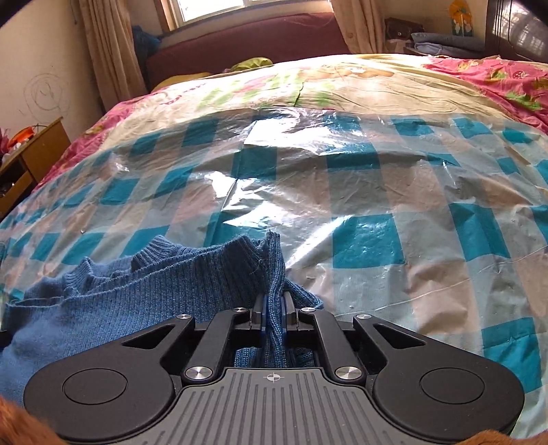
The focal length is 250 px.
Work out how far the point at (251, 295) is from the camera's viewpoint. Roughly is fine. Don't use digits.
fourteen centimetres
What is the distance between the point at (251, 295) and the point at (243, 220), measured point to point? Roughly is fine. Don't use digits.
ten centimetres
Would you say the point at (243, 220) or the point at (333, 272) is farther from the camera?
the point at (243, 220)
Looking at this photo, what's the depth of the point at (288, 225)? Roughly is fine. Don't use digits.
twenty-two centimetres
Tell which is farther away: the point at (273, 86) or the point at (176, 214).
the point at (273, 86)
